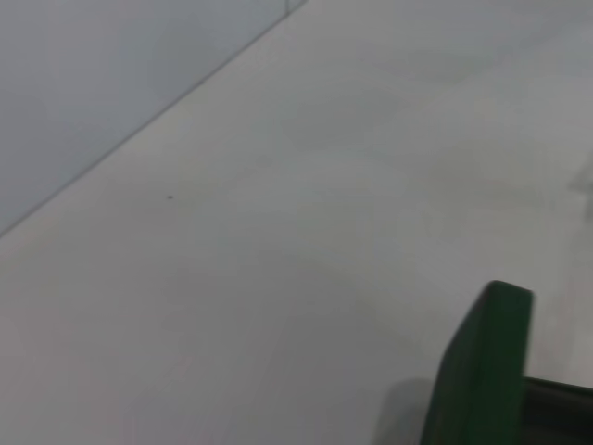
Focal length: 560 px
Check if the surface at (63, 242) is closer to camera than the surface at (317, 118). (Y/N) Y
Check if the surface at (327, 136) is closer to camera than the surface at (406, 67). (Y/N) Y
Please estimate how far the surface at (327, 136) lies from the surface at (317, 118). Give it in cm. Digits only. 2.8
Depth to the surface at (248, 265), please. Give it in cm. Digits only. 34.8
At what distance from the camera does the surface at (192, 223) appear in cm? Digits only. 37.9
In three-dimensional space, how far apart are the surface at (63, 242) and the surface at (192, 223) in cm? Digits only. 8.4
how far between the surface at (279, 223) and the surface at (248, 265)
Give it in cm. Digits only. 4.1
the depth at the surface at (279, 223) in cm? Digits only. 37.4
